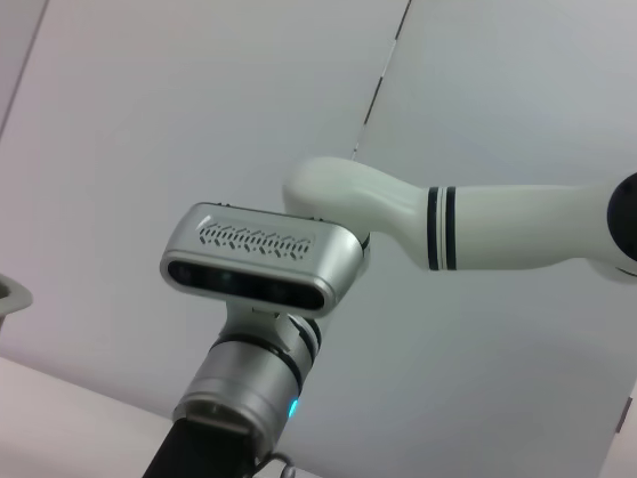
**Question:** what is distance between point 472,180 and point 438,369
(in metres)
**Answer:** 0.218m

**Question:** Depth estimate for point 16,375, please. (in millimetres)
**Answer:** 722mm

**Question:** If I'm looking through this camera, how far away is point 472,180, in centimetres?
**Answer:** 79.5cm

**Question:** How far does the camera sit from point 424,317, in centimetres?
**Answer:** 79.6cm

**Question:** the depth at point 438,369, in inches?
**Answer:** 31.4in

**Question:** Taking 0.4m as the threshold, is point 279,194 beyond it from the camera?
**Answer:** yes

